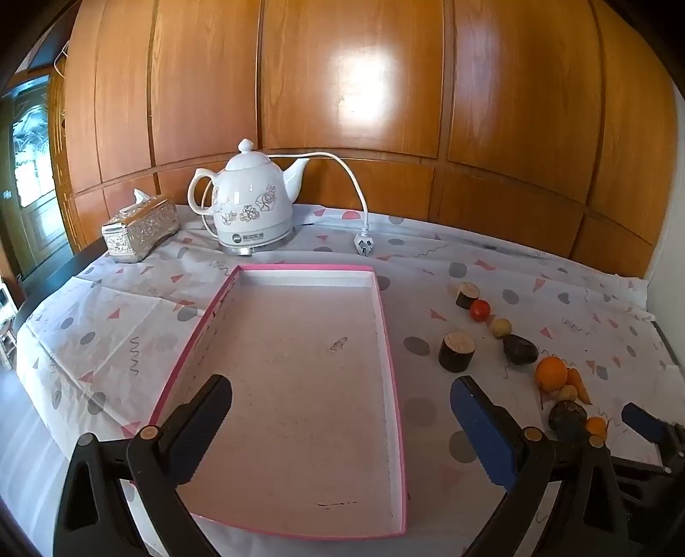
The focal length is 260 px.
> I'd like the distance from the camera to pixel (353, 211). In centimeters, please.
approximately 51.0 cm
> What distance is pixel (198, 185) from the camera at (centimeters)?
approximately 58.1 cm
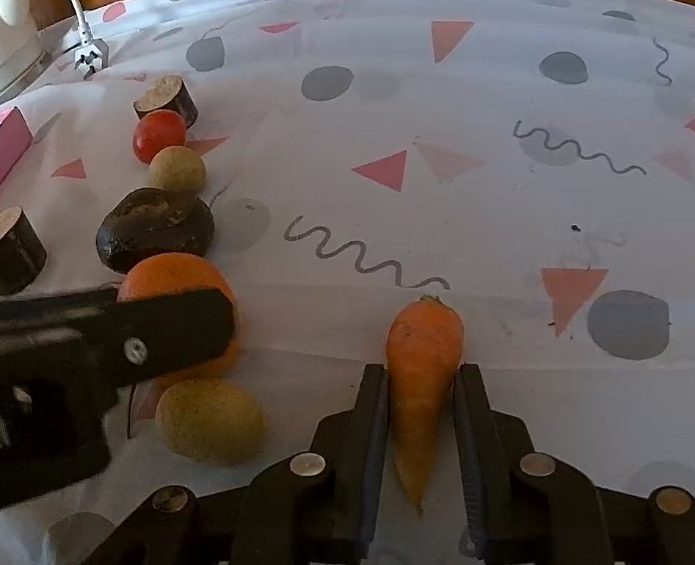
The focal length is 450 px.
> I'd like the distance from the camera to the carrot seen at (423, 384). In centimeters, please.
approximately 11.5 cm
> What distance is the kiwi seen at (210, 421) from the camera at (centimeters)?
approximately 10.8 cm
